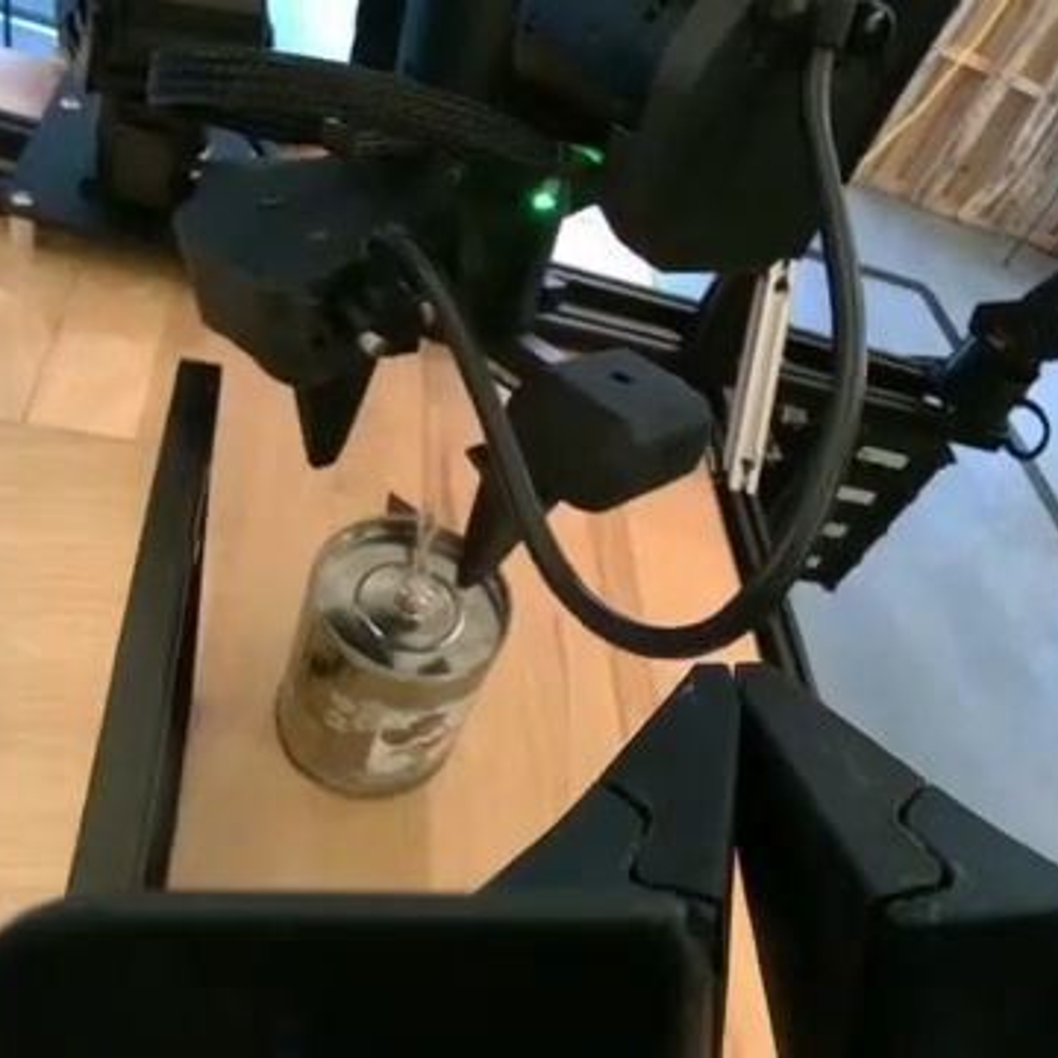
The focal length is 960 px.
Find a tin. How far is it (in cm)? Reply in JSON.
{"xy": [398, 645], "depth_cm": 34.5}
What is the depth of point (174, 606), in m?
0.216
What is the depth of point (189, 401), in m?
0.254
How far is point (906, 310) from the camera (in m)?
3.056
